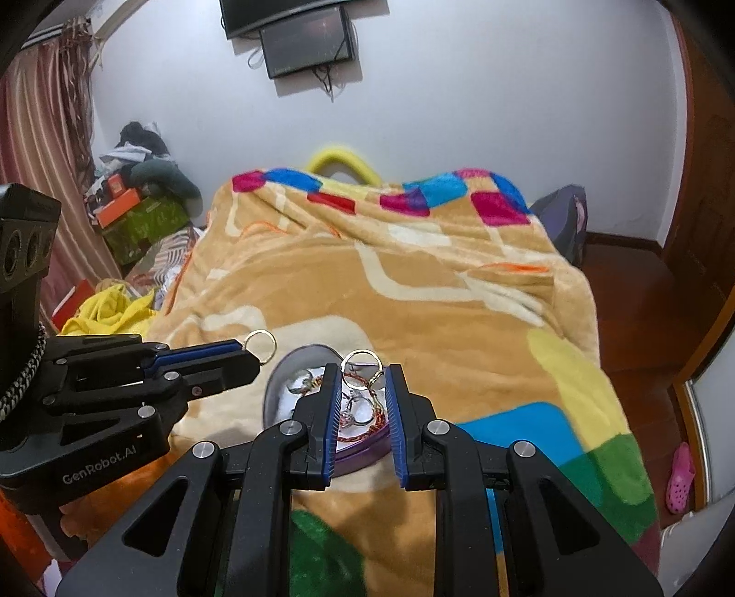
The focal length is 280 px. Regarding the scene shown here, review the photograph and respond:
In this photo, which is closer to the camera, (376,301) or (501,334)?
(501,334)

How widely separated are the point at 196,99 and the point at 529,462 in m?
1.77

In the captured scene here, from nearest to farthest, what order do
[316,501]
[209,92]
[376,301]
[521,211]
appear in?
[316,501]
[376,301]
[521,211]
[209,92]

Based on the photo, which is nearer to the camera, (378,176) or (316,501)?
(316,501)

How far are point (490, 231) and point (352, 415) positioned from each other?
45.6cm

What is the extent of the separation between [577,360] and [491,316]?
9.6cm

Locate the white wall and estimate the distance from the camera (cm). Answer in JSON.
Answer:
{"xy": [460, 92], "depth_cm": 91.2}

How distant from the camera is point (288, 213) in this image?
0.54 metres

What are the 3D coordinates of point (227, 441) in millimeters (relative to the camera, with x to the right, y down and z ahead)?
(-102, 107, 185)

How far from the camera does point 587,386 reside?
170mm

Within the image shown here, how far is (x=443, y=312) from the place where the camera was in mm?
256

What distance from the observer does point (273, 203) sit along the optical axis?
21.64 inches

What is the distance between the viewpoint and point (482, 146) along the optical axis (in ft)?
3.48

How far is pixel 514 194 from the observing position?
516 millimetres

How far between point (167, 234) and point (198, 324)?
1.51 m

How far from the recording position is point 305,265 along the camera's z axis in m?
0.31

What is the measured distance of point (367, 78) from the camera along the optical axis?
94.5 cm

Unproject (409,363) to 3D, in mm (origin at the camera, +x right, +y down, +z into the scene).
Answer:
(41, 47, 222)
